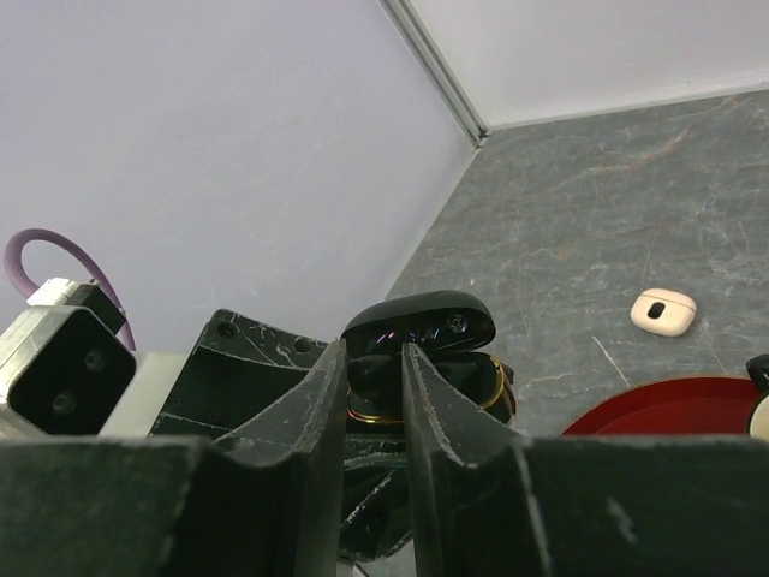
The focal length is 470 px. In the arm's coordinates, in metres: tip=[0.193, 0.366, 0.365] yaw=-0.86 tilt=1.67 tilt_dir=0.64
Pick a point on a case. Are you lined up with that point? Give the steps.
Case: at (481, 387)
Where the gripper would land if lowered vertically: (379, 358)
Offset right in the picture: about 0.025 m
Offset up in the picture: about -0.011 m
Picture right, in the arm's axes = (cos(yaw), sin(yaw)) = (cos(-0.86), sin(-0.86)) = (0.652, -0.758)
Picture up, in the arm's axes = (-sin(yaw), cos(yaw)) = (0.758, 0.652)
Move = offset right * picture right + offset up * picture up = 0.025 * (0.652, -0.758) + (-0.011) * (0.758, 0.652) = (0.008, -0.026) m
Target = tip + move = (0.193, 0.366) + (0.008, -0.026) = (0.201, 0.340) m
Length of the move = sqrt(0.008^2 + (-0.026)^2) = 0.027 m
Lined up (within 0.02 m)? 0.027 >= 0.02, so no
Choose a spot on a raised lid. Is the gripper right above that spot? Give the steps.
Raised lid: at (421, 320)
Where the gripper would land if lowered vertically: (379, 358)
Offset right in the picture: about 0.015 m
Offset up in the picture: about 0.010 m
Picture right, in the arm's axes = (cos(yaw), sin(yaw)) = (cos(-0.86), sin(-0.86)) = (0.652, -0.758)
Picture up, in the arm's axes = (-sin(yaw), cos(yaw)) = (0.758, 0.652)
Move = offset right * picture right + offset up * picture up = 0.015 * (0.652, -0.758) + 0.010 * (0.758, 0.652) = (0.017, -0.005) m
Target = tip + move = (0.193, 0.366) + (0.017, -0.005) = (0.210, 0.361) m
Length of the move = sqrt(0.017^2 + (-0.005)^2) = 0.018 m
Lined up (within 0.02 m)? 0.018 < 0.02, so yes
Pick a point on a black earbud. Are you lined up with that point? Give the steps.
Black earbud: at (375, 376)
Where the gripper would land if lowered vertically: (379, 358)
Offset right in the picture: about -0.002 m
Offset up in the picture: about -0.006 m
Picture right, in the arm's axes = (cos(yaw), sin(yaw)) = (cos(-0.86), sin(-0.86)) = (0.652, -0.758)
Picture up, in the arm's axes = (-sin(yaw), cos(yaw)) = (0.758, 0.652)
Move = offset right * picture right + offset up * picture up = -0.002 * (0.652, -0.758) + (-0.006) * (0.758, 0.652) = (-0.006, -0.002) m
Target = tip + move = (0.193, 0.366) + (-0.006, -0.002) = (0.187, 0.364) m
Length of the move = sqrt((-0.006)^2 + (-0.002)^2) = 0.006 m
Lined up (within 0.02 m)? 0.006 < 0.02, so yes
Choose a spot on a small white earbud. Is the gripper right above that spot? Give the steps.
Small white earbud: at (663, 310)
Where the gripper would land if lowered vertically: (379, 358)
Offset right in the picture: about 0.100 m
Offset up in the picture: about 0.217 m
Picture right, in the arm's axes = (cos(yaw), sin(yaw)) = (cos(-0.86), sin(-0.86)) = (0.652, -0.758)
Picture up, in the arm's axes = (-sin(yaw), cos(yaw)) = (0.758, 0.652)
Move = offset right * picture right + offset up * picture up = 0.100 * (0.652, -0.758) + 0.217 * (0.758, 0.652) = (0.230, 0.066) m
Target = tip + move = (0.193, 0.366) + (0.230, 0.066) = (0.423, 0.432) m
Length of the move = sqrt(0.230^2 + 0.066^2) = 0.239 m
Lined up (within 0.02 m)? 0.239 >= 0.02, so no
